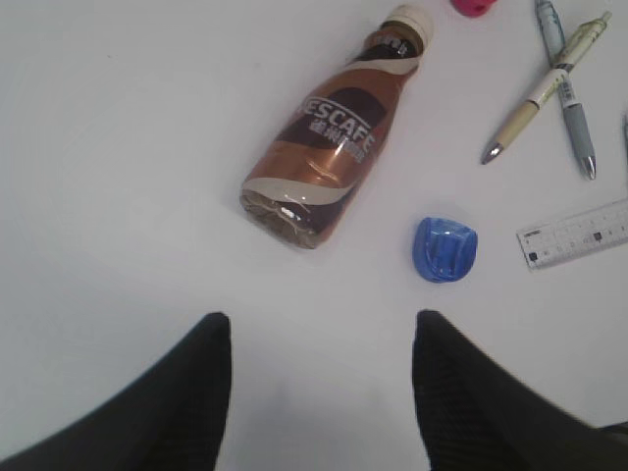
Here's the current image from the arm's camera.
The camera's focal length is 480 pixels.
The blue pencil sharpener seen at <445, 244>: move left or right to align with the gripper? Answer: Left
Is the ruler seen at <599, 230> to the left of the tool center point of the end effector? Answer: Nope
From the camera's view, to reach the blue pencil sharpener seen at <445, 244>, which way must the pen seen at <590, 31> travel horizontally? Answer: Left
